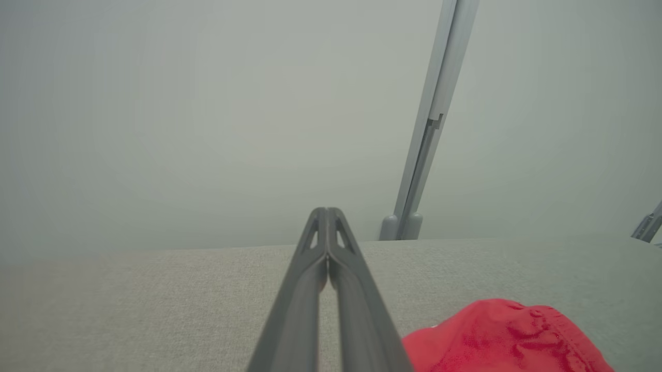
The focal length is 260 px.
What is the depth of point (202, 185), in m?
0.525
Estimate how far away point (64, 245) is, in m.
0.524
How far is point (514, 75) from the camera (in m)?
0.537
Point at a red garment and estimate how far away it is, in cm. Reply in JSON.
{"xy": [504, 336], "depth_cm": 19.7}
